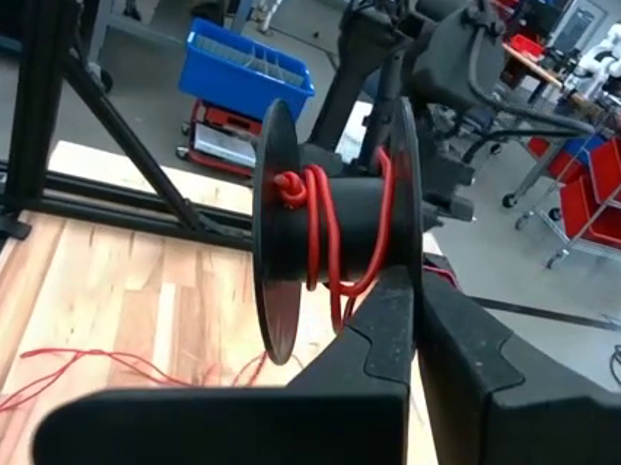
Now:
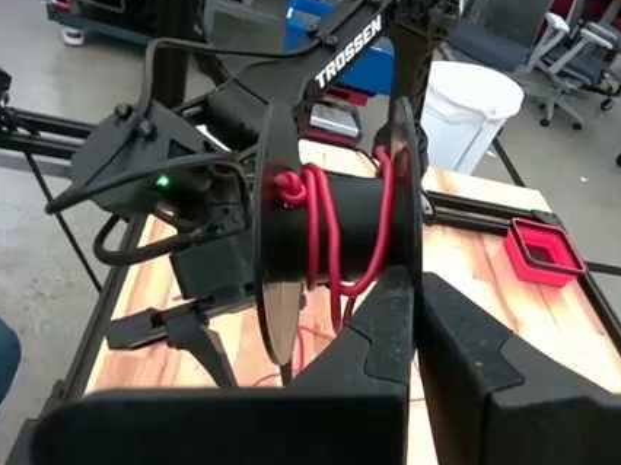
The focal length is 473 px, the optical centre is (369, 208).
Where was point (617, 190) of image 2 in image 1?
[503, 229]
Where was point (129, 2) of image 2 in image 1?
[2, 4]
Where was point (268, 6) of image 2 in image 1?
[168, 27]
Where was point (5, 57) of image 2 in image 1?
out of view
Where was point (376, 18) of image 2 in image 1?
moved
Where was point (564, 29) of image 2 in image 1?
hidden
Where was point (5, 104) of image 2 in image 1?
out of view
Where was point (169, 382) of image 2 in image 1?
[7, 457]
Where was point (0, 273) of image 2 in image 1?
out of view
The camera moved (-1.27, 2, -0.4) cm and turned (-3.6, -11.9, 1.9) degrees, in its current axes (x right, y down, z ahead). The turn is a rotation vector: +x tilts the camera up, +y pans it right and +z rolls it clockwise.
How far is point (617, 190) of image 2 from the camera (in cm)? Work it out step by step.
Same point in image 1: (503, 229)
Lens distortion: small
With the camera's turn undone = (503, 229) rotated by (3.6, 11.9, -1.9) degrees = (618, 193)
Disparity in y = 193 - 190 = 3 px, too small to triangulate
Depth ~ 312.0 cm
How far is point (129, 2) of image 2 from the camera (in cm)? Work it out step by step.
Same point in image 1: (2, 4)
Lens distortion: small
With the camera's turn undone = (2, 4) rotated by (3.6, 11.9, -1.9) degrees = (126, 6)
Disparity in y = 6 - 2 = 4 px, too small to triangulate
Depth ~ 246.1 cm
